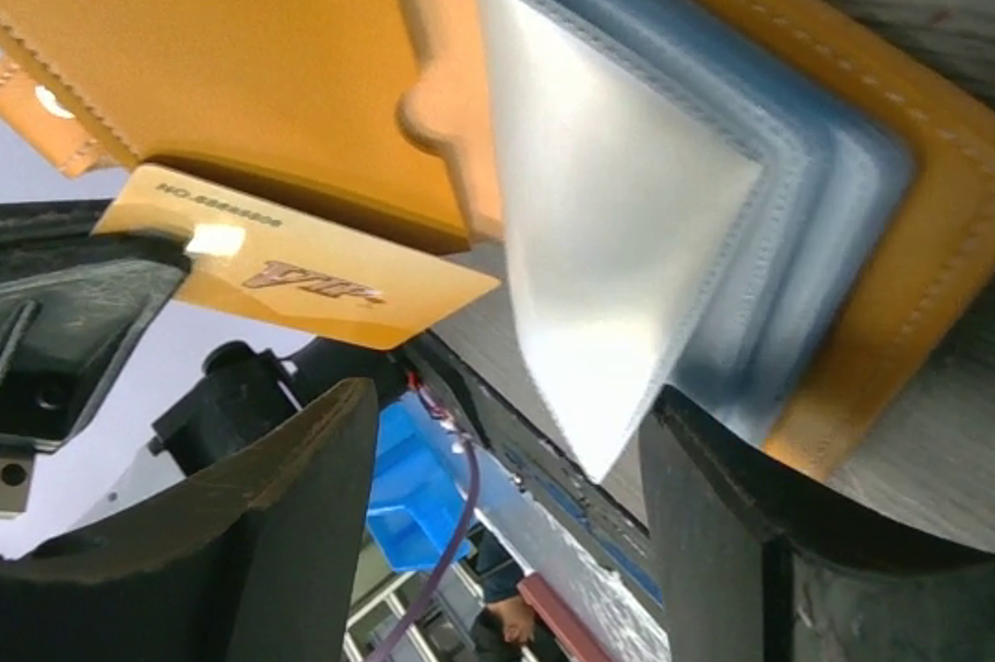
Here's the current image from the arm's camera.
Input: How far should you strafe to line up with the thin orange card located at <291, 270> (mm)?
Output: left: 48 millimeters
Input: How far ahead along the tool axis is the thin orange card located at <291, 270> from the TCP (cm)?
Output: about 3.8 centimeters
